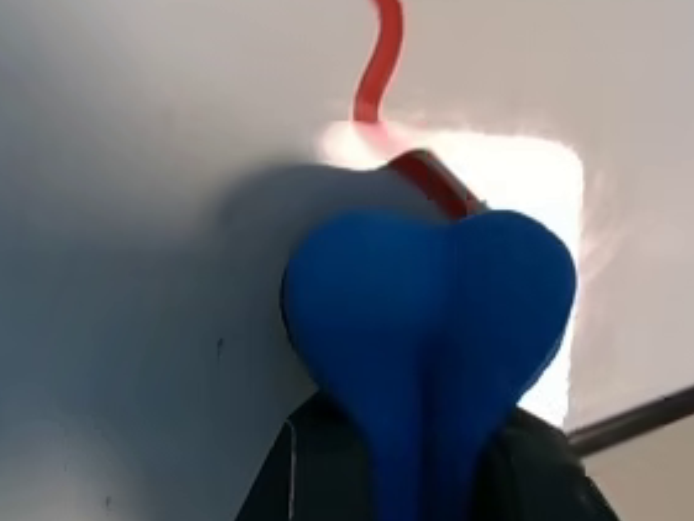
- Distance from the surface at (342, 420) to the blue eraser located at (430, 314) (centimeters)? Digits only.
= 1.5
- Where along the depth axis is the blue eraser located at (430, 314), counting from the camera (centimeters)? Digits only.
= 10.5
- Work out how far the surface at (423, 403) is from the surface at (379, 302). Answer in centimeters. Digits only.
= 1.2
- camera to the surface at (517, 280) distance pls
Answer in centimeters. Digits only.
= 10.5
